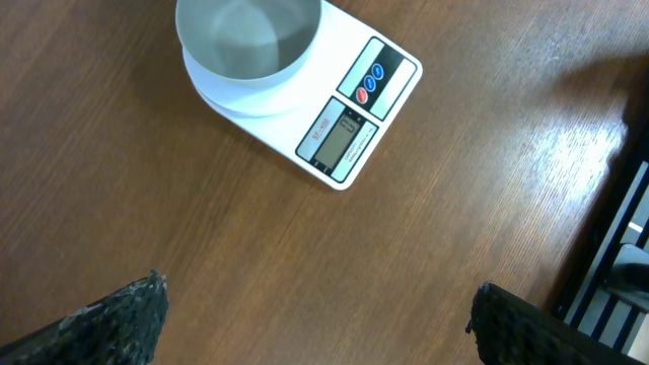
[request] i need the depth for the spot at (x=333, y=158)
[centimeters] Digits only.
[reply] 31.7
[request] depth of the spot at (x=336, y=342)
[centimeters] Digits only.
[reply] 31.6
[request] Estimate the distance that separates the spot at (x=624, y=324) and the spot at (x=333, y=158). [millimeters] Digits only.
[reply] 307
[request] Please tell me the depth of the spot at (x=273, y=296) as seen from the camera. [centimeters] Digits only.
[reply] 32.2
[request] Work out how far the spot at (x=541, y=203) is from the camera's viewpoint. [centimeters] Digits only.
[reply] 32.3
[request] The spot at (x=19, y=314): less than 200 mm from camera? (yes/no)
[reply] no
